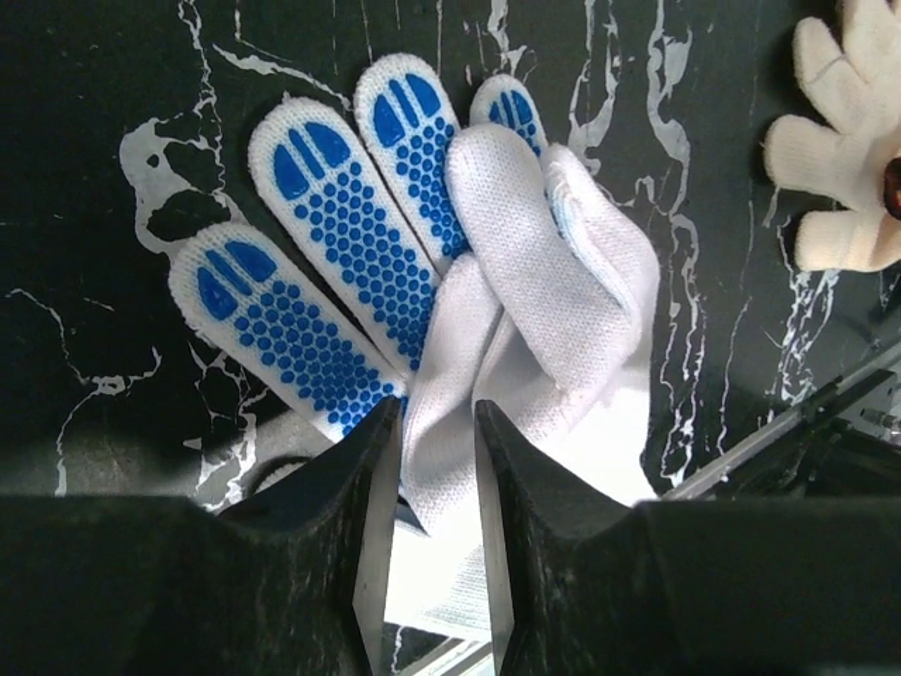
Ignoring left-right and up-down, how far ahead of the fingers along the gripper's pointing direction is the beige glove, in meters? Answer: The approach-axis offset between the TCP and the beige glove is 0.159 m.
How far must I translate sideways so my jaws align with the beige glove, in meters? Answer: Measured left/right from the fingertips, the beige glove sits 0.196 m to the right.
